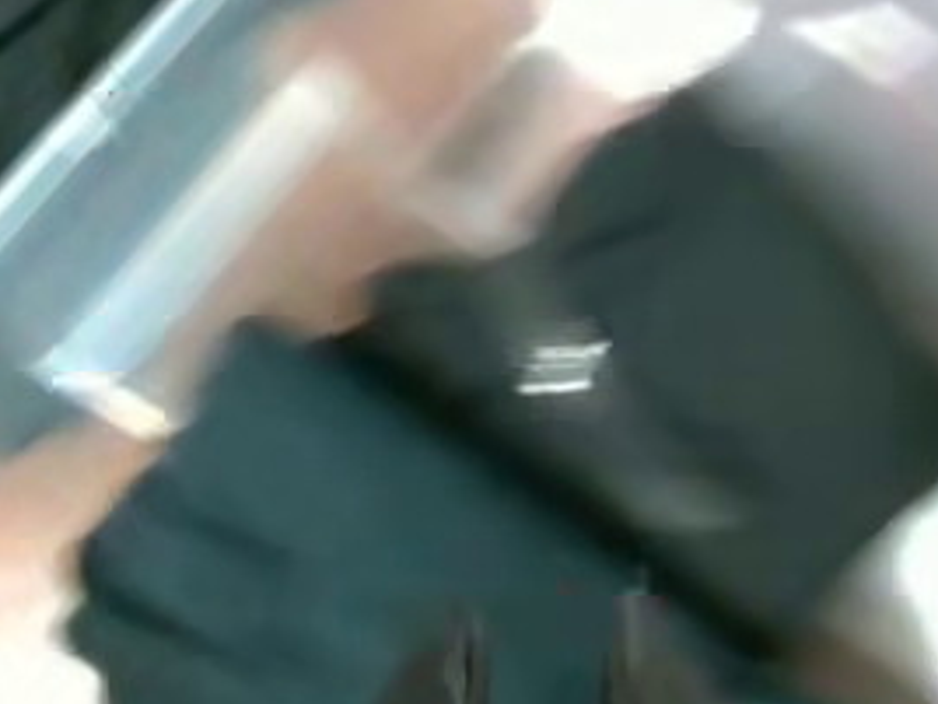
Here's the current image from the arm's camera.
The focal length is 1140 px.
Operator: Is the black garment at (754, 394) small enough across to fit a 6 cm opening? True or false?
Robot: false
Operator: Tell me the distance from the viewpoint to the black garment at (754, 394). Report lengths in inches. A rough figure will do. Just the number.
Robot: 10
